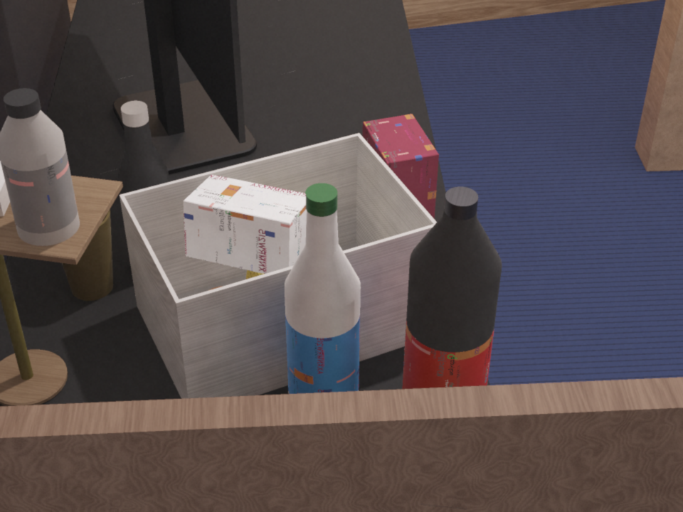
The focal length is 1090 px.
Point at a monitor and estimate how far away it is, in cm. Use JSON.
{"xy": [215, 70], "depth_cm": 136.2}
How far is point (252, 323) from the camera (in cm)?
115.4
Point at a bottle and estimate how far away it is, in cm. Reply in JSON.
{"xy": [36, 172], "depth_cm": 97.7}
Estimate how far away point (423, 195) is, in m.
1.323
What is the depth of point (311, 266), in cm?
104.8
